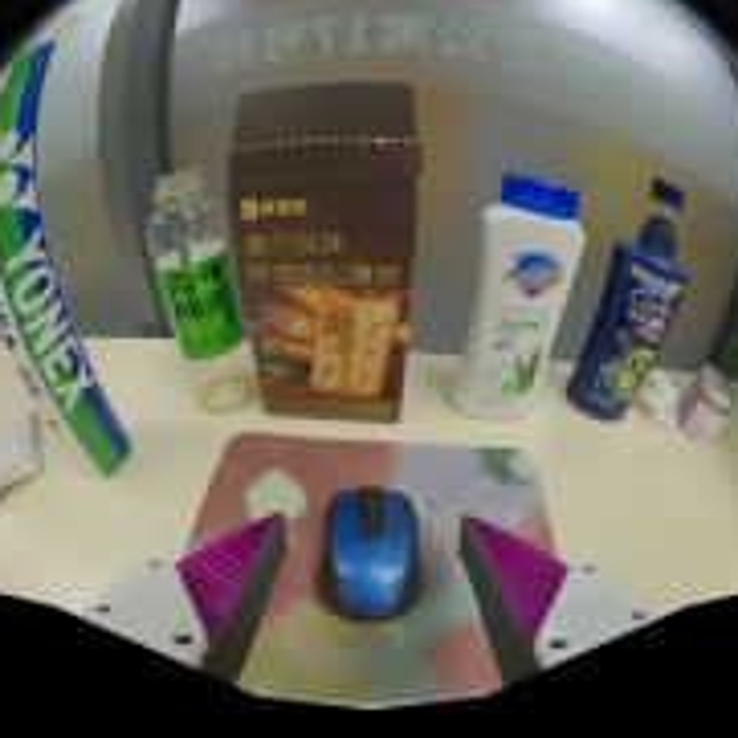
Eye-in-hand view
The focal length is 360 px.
Input: How far are the spot at pixel x=234, y=230 and the dark blue bottle at x=638, y=307 from each other (millimeters)?
Output: 308
Input: If I'm looking through this camera, how far away is the brown box (millimeters)?
Output: 237
